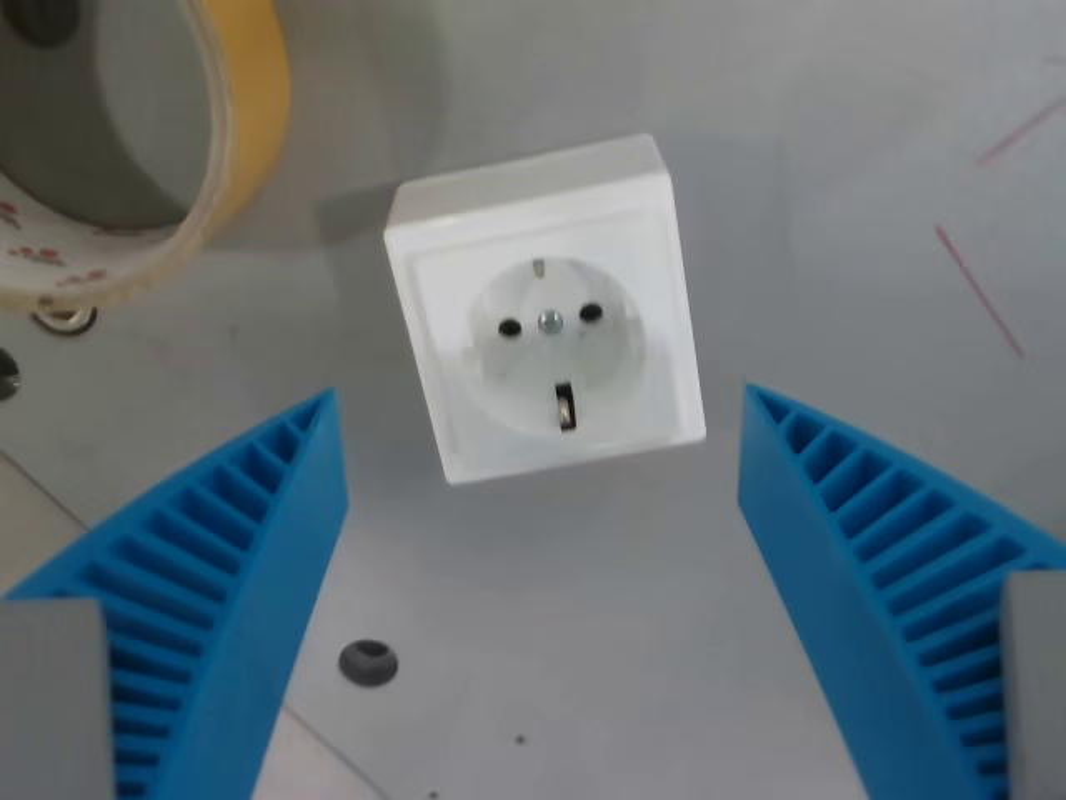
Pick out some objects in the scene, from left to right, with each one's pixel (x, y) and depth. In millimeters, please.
- yellow tape roll: [49, 260], 228 mm
- white power socket: [543, 299], 230 mm

